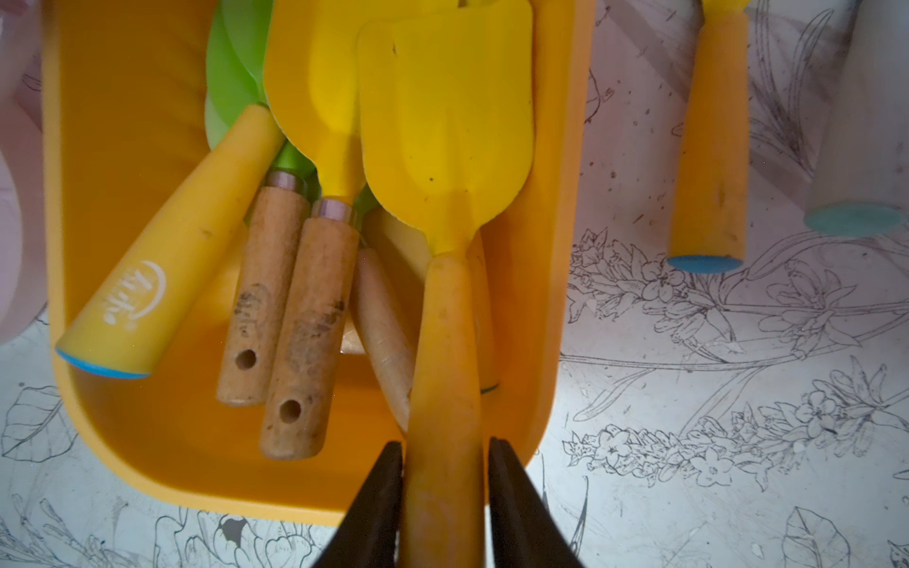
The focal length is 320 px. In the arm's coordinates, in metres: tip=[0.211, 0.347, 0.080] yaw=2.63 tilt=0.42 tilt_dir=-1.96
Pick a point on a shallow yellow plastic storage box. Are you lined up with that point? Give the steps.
Shallow yellow plastic storage box: at (124, 52)
Where the gripper would land: (449, 460)
Error right in the picture ≈ -0.120 m
Error up in the picture ≈ 0.125 m
Picture right, in the arm's axes = (cos(yaw), sin(yaw)) = (cos(2.63), sin(2.63)) = (-0.872, 0.490)
Picture up, in the arm's axes = (-sin(yaw), cos(yaw)) = (-0.490, -0.872)
Move = error right × picture right + error up × picture up = -0.120 × (-0.872, 0.490) + 0.125 × (-0.490, -0.872) = (0.043, -0.168) m
New position = tip + move = (0.211, 0.347) + (0.043, -0.168) = (0.254, 0.179) m
Length of the move = √(0.043² + (-0.168)²) = 0.173 m
Lined up (within 0.02 m)? 0.173 ≥ 0.02, so no
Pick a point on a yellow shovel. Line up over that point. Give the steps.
Yellow shovel: at (446, 105)
Where the gripper would land: (449, 460)
Error right in the picture ≈ -0.003 m
Error up in the picture ≈ 0.110 m
Picture right, in the arm's axes = (cos(yaw), sin(yaw)) = (cos(2.63), sin(2.63)) = (-0.872, 0.490)
Picture up, in the arm's axes = (-sin(yaw), cos(yaw)) = (-0.490, -0.872)
Move = error right × picture right + error up × picture up = -0.003 × (-0.872, 0.490) + 0.110 × (-0.490, -0.872) = (-0.051, -0.097) m
New position = tip + move = (0.211, 0.347) + (-0.051, -0.097) = (0.160, 0.250) m
Length of the move = √((-0.051)² + (-0.097)²) = 0.110 m
Lined up before moving (within 0.02 m)? 0.110 ≥ 0.02, so no
